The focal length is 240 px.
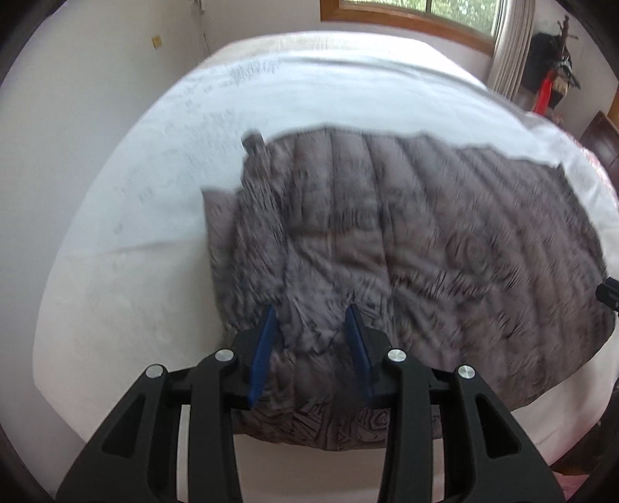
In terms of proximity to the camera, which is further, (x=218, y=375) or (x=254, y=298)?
(x=254, y=298)

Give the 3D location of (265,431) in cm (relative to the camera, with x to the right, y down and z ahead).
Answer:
(-2.2, 8.7, 9.2)

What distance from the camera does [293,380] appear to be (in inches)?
3.87

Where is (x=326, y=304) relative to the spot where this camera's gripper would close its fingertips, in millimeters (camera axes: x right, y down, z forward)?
(8, -9, -12)

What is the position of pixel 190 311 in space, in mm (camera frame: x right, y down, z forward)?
(-97, 46, 171)

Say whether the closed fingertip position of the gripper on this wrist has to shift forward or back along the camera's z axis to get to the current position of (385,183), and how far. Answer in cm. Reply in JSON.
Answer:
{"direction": "forward", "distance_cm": 2.9}

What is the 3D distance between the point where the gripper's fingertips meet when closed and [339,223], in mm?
58

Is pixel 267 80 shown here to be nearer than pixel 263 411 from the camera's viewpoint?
No

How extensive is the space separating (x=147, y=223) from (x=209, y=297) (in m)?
0.13

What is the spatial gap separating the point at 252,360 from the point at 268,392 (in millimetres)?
35

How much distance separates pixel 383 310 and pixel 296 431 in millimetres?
76

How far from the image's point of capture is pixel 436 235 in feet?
0.45

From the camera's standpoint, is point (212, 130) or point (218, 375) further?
point (212, 130)

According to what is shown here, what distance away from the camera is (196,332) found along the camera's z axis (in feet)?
0.53

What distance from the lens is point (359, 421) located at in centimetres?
8.9

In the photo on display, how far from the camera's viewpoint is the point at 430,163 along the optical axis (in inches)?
6.79

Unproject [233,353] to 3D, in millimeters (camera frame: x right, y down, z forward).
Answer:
(-26, 33, 73)

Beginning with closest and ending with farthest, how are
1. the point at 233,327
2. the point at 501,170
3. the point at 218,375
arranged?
1. the point at 218,375
2. the point at 233,327
3. the point at 501,170

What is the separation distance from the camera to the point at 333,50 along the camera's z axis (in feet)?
1.62

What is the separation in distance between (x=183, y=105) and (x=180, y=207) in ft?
1.00

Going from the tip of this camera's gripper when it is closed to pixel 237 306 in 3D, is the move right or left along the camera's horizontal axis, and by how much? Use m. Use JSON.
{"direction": "left", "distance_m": 0.039}

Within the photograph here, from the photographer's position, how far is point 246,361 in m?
0.07

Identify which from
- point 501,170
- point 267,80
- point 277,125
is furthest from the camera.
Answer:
point 267,80

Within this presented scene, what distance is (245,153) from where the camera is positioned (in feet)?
0.84

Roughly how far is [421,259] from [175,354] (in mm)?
189

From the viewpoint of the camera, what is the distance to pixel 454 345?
0.347 feet

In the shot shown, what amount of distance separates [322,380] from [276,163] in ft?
0.48
